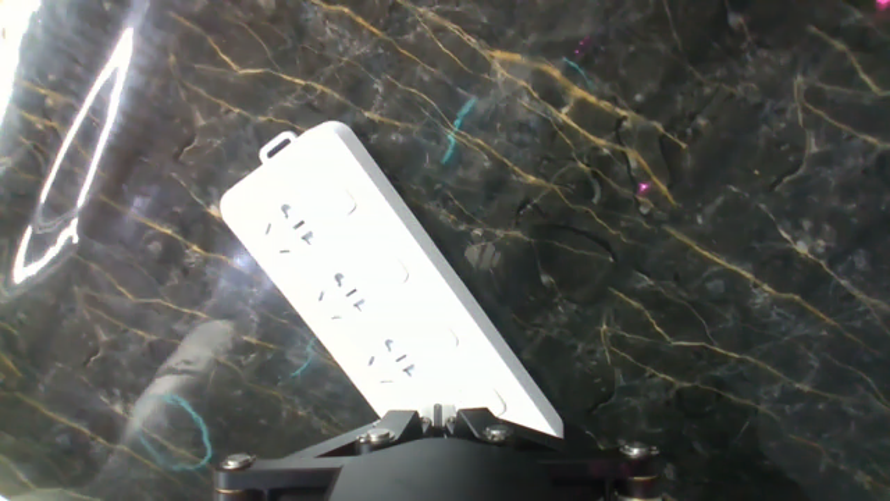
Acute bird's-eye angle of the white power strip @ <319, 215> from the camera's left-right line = 55°
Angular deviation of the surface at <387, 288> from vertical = 87°
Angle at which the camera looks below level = 71°
